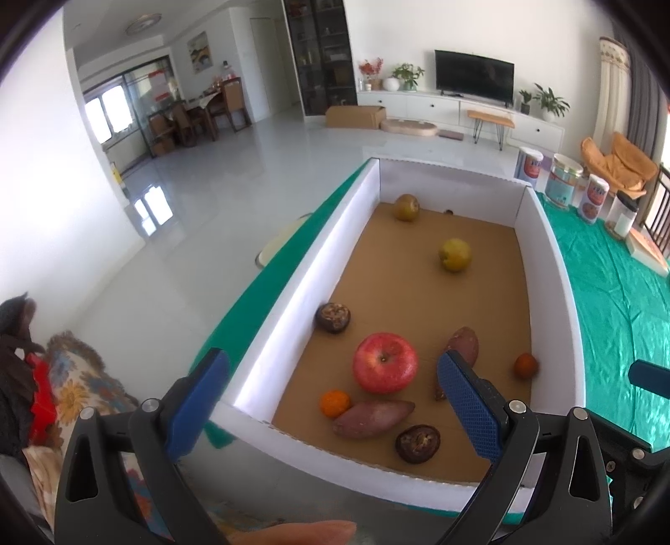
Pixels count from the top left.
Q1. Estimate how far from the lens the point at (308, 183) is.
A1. ~181.1 cm.

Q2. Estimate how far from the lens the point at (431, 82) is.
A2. ~205.3 cm.

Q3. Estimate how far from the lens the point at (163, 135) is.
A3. ~324.6 cm.

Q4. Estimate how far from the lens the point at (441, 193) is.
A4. ~43.0 cm.

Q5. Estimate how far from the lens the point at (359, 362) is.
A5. ~23.7 cm.

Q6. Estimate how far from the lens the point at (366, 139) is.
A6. ~227.0 cm.

